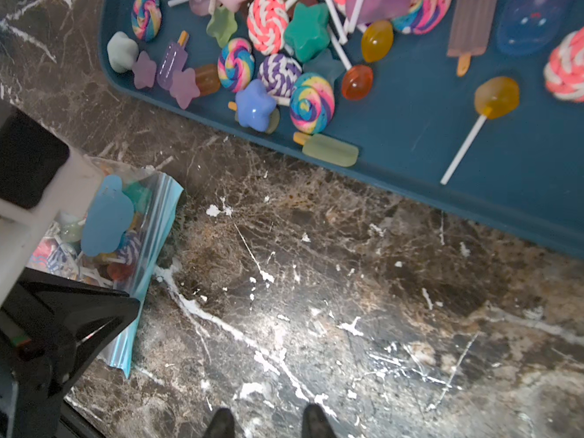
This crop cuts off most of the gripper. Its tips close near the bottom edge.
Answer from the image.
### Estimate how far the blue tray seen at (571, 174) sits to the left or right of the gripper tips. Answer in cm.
right 12.1 cm

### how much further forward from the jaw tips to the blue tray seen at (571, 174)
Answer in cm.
5.7 cm

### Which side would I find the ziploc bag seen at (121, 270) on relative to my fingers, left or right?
left

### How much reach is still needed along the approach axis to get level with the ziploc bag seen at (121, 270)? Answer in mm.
134 mm

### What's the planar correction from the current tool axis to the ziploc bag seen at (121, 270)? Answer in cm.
left 11.3 cm, down 2.3 cm

